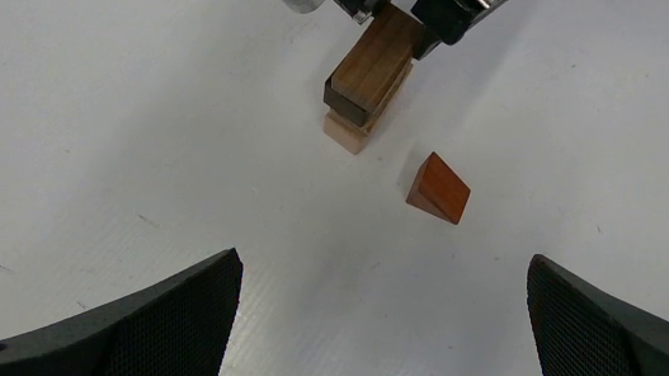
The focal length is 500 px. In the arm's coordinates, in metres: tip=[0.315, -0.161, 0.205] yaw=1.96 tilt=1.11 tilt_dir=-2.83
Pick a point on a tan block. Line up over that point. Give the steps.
Tan block: pixel (345, 131)
Spot straight below the gripper: (344, 291)
Gap right in the image ≈ -0.004 m
Gap up in the image ≈ 0.103 m
Image right, in the arm's axes = (cos(yaw), sin(yaw)) = (cos(1.96), sin(1.96)) = (-0.379, 0.925)
Image up, in the arm's axes = (-sin(yaw), cos(yaw)) = (-0.925, -0.379)
Move = gap right × image right + gap up × image up = -0.004 × (-0.379, 0.925) + 0.103 × (-0.925, -0.379) = (-0.094, -0.043) m
Target = tip + move = (0.315, -0.161) + (-0.094, -0.043) = (0.221, -0.204) m
Length of the move = √((-0.094)² + (-0.043)²) = 0.103 m
Lined up before moving (within 0.02 m)? 0.103 ≥ 0.02, so no
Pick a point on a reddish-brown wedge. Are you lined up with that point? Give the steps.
Reddish-brown wedge: pixel (437, 187)
Spot straight below the gripper: (344, 291)
Gap right in the image ≈ 0.059 m
Gap up in the image ≈ 0.069 m
Image right, in the arm's axes = (cos(yaw), sin(yaw)) = (cos(1.96), sin(1.96)) = (-0.379, 0.925)
Image up, in the arm's axes = (-sin(yaw), cos(yaw)) = (-0.925, -0.379)
Move = gap right × image right + gap up × image up = 0.059 × (-0.379, 0.925) + 0.069 × (-0.925, -0.379) = (-0.086, 0.028) m
Target = tip + move = (0.315, -0.161) + (-0.086, 0.028) = (0.229, -0.133) m
Length of the move = √((-0.086)² + 0.028²) = 0.090 m
Lined up (within 0.02 m)? 0.090 ≥ 0.02, so no
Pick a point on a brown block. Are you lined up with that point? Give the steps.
Brown block: pixel (371, 73)
Spot straight below the gripper: (344, 291)
Gap right in the image ≈ 0.006 m
Gap up in the image ≈ 0.117 m
Image right, in the arm's axes = (cos(yaw), sin(yaw)) = (cos(1.96), sin(1.96)) = (-0.379, 0.925)
Image up, in the arm's axes = (-sin(yaw), cos(yaw)) = (-0.925, -0.379)
Move = gap right × image right + gap up × image up = 0.006 × (-0.379, 0.925) + 0.117 × (-0.925, -0.379) = (-0.110, -0.039) m
Target = tip + move = (0.315, -0.161) + (-0.110, -0.039) = (0.205, -0.200) m
Length of the move = √((-0.110)² + (-0.039)²) = 0.117 m
Lined up (within 0.02 m)? 0.117 ≥ 0.02, so no
